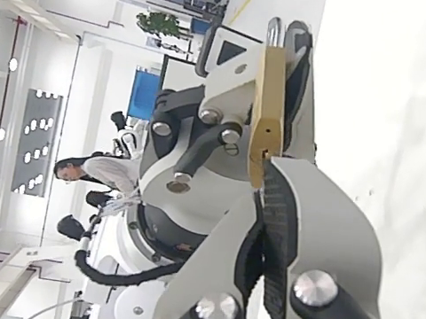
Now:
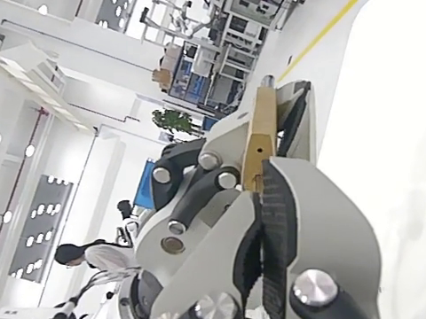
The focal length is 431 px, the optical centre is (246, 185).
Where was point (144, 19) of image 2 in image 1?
out of view
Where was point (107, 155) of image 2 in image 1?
[94, 65]
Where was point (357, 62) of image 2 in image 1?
out of view
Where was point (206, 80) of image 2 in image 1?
out of view
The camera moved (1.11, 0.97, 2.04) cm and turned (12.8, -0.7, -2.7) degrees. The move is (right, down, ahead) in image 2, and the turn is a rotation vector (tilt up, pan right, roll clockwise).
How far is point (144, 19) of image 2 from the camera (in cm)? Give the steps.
Same point in image 1: out of view, so can't triangulate
Estimated depth ≈ 604.6 cm
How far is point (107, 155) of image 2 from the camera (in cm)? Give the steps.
Same point in image 1: (94, 65)
Lens distortion: small
Corrected for the turn = (94, 65) rotated by (-12.8, 0.7, 2.7) degrees = (109, 158)
Parallax in y = 158 - 155 = 3 px, too small to triangulate
Estimated depth ≈ 613.1 cm
